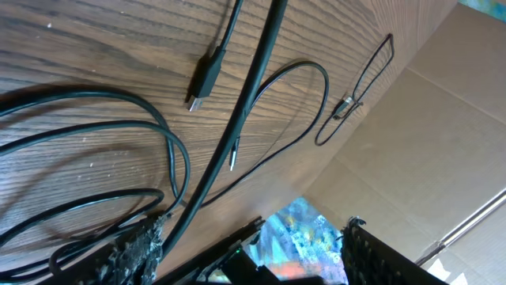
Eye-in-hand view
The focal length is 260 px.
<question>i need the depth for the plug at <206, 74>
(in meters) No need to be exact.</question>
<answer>0.17</answer>
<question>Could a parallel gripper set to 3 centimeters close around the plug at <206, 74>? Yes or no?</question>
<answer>yes</answer>
